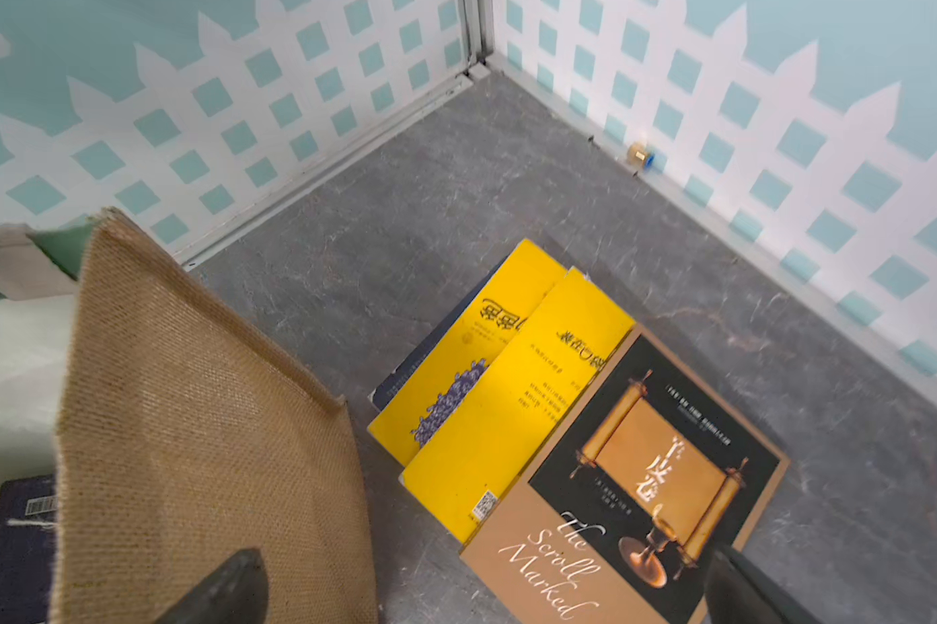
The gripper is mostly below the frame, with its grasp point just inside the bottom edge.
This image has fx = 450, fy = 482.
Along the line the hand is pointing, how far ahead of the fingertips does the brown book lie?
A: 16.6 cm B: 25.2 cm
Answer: A
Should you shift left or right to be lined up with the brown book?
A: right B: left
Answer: A
